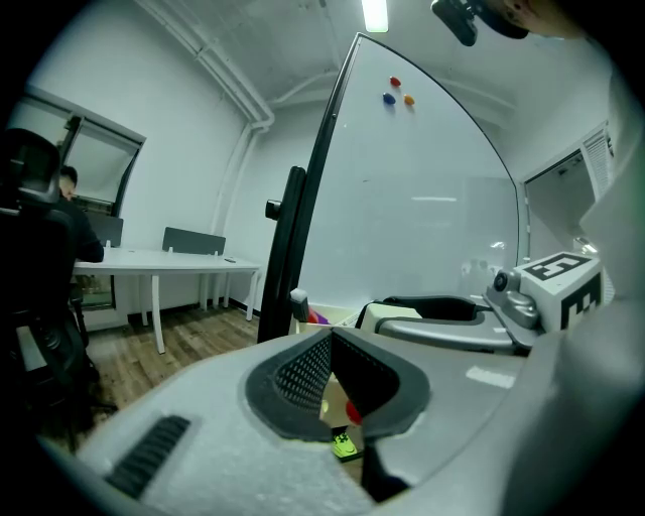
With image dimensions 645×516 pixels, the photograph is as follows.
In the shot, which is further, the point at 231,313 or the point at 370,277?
the point at 231,313

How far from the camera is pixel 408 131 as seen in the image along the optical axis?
22.5 cm

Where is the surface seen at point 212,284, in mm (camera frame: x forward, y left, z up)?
(1828, 1604, -417)

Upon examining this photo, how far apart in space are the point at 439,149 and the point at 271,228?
188.5 cm

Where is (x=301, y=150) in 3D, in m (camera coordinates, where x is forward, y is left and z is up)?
(1.815, 0.329, 1.424)

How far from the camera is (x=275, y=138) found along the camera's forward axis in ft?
6.350

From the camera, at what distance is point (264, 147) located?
1.974m

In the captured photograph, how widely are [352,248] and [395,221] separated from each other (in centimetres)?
8.6

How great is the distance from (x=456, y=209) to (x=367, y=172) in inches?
9.26

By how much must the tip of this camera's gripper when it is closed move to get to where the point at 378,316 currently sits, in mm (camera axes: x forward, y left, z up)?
(6, -35, 2)

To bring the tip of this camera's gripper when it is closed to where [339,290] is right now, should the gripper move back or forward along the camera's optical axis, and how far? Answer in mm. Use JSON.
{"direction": "forward", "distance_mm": 94}

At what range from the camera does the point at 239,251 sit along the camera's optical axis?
2.000 m

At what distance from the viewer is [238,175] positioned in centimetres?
197.5

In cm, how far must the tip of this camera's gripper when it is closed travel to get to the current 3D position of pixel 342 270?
10.0

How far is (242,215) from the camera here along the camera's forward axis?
2.005 meters

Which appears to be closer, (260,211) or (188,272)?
(188,272)

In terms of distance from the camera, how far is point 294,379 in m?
0.063

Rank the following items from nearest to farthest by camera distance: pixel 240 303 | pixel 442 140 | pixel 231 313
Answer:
pixel 442 140 < pixel 231 313 < pixel 240 303

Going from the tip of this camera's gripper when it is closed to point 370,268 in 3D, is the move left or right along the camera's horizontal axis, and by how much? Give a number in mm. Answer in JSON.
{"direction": "right", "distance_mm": 56}

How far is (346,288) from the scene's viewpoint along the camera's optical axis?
20.6cm

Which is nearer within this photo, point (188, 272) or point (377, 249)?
point (377, 249)

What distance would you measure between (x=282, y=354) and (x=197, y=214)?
2212 mm

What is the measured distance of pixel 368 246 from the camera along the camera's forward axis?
21.1 cm

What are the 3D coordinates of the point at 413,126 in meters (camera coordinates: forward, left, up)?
(0.229, -0.179, 0.264)

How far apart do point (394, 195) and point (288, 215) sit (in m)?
0.166

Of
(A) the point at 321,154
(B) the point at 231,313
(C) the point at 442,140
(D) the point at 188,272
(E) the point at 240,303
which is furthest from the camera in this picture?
(E) the point at 240,303

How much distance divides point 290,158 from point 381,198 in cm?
212.9
